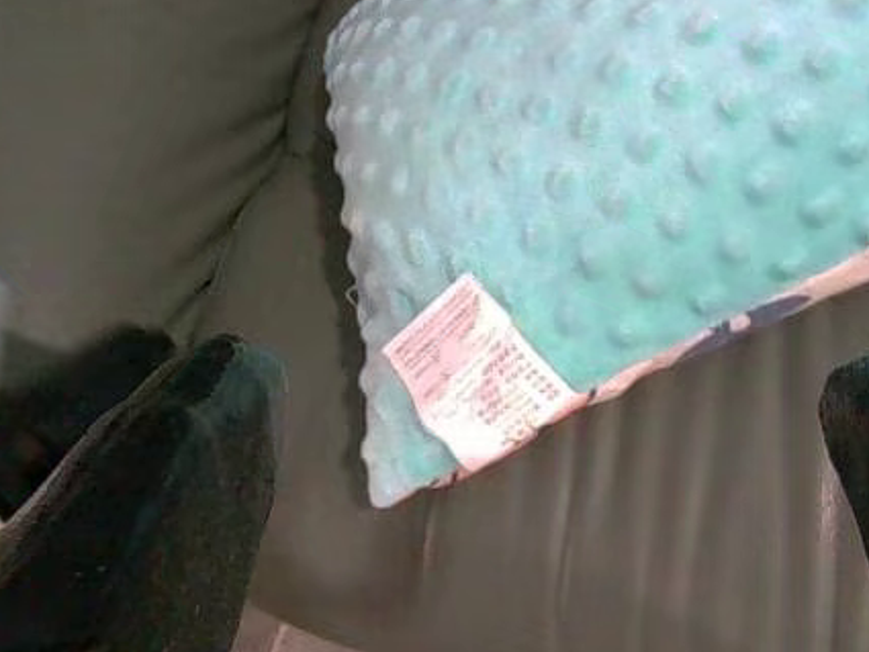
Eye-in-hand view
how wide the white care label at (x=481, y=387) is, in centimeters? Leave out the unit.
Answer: 5.6
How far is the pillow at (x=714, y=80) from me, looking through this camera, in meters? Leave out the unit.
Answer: 0.244
